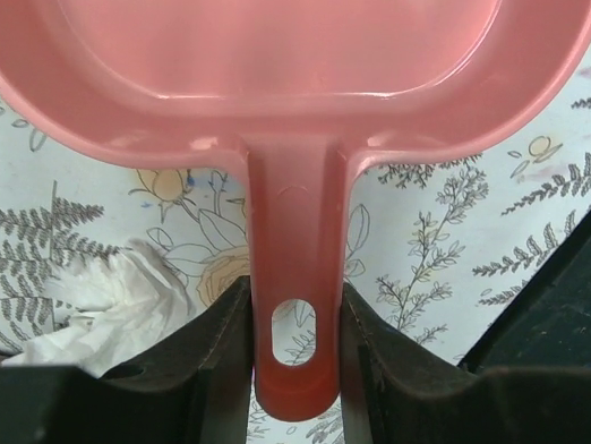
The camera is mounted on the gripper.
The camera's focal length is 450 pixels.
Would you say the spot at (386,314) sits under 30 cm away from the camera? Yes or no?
yes

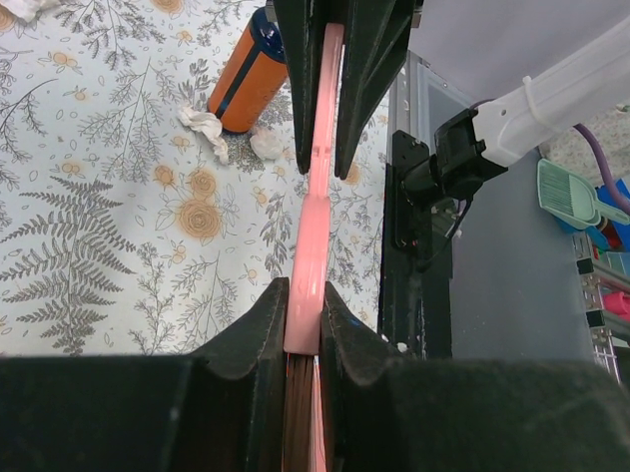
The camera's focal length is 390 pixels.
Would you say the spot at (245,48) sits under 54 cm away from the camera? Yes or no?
yes

